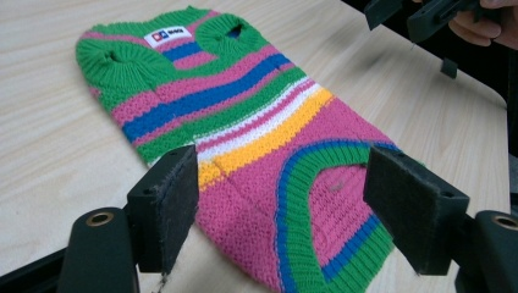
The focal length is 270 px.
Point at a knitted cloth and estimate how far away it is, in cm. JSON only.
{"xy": [193, 82], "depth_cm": 19.4}
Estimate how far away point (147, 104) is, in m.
0.17
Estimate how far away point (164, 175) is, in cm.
7.6
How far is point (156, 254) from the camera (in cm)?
6.9
